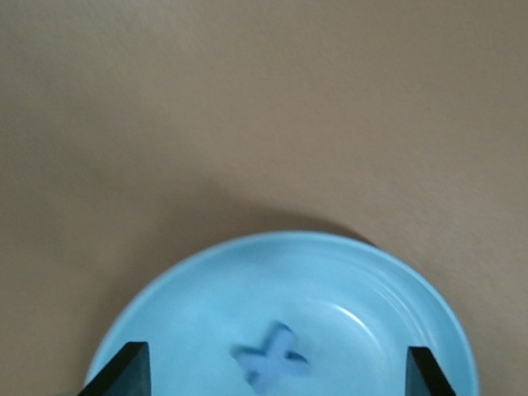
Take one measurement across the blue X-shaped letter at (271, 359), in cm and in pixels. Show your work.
True size ~ 2.9 cm
Edges: (244, 375), (293, 347)
Apparent size = sqrt((293 - 244)**2 + (375 - 347)**2) = 56 px
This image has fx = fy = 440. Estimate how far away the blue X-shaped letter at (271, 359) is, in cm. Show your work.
Depth = focal length * true size / apparent size = 440 * 2.9 / 56 = 22.8 cm
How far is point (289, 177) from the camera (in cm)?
22.4
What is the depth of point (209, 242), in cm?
22.3
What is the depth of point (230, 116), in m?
0.216
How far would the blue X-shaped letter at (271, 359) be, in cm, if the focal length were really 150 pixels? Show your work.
Depth = focal length * true size / apparent size = 150 * 2.9 / 56 = 7.8 cm
